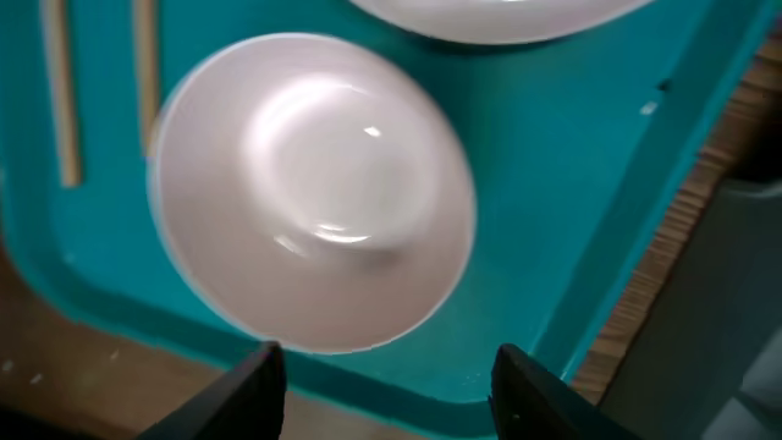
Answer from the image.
The true width of the white bowl at (310, 183) is 4.7 inches.
The photo places the white bowl at (310, 183) at a depth of 7.1 inches.
